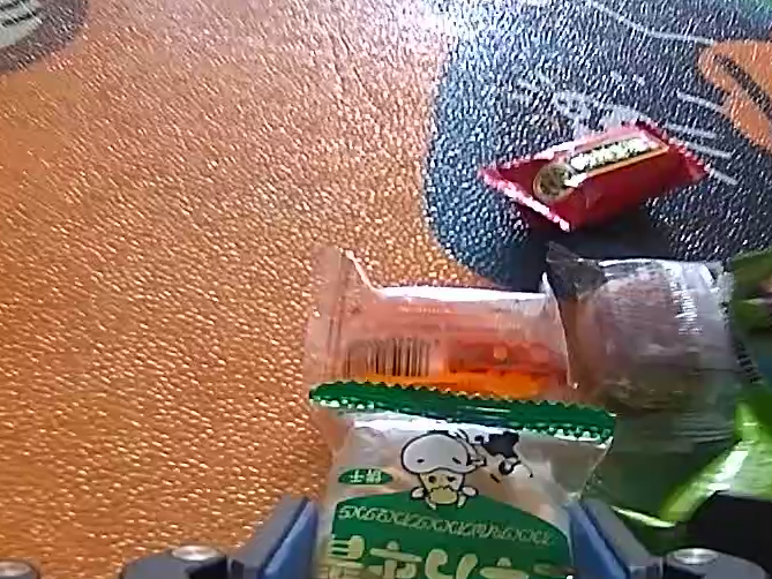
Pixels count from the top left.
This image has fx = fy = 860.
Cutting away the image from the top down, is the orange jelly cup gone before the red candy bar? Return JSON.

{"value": "no"}

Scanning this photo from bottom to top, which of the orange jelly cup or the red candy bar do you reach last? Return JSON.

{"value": "the red candy bar"}

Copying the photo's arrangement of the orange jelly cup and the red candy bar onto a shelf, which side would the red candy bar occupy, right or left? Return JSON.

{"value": "right"}

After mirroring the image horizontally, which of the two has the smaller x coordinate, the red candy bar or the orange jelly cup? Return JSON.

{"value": "the red candy bar"}

